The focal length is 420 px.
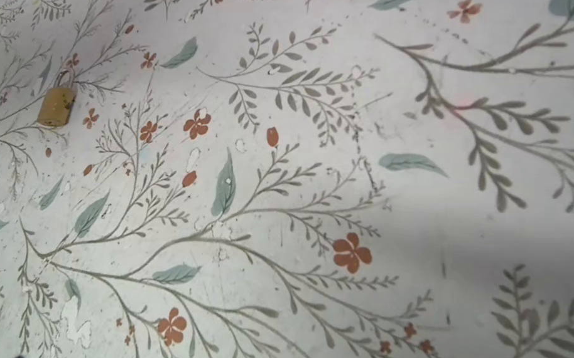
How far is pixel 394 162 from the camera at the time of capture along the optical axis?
173 mm

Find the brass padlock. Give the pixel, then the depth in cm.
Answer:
[58, 106], 27.1 cm

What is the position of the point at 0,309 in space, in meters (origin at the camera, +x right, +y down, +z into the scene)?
(-0.180, 0.077, 0.247)

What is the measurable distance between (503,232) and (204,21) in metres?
0.185

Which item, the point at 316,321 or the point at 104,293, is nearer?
the point at 316,321

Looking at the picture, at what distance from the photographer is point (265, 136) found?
20.1 centimetres

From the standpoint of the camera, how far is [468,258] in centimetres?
15.3

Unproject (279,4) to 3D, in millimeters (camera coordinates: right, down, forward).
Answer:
(-5, -89, 224)

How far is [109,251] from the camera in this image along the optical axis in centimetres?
22.2

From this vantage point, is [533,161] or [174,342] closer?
[533,161]

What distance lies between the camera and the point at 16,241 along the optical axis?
26.1 centimetres

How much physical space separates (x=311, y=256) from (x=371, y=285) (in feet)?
0.082

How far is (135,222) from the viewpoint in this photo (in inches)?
8.67

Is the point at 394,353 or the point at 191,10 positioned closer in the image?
the point at 394,353

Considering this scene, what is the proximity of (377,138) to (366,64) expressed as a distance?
1.34 inches

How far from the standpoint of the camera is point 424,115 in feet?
0.569

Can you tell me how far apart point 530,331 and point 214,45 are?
18.7 cm

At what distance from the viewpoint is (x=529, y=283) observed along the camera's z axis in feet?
0.475
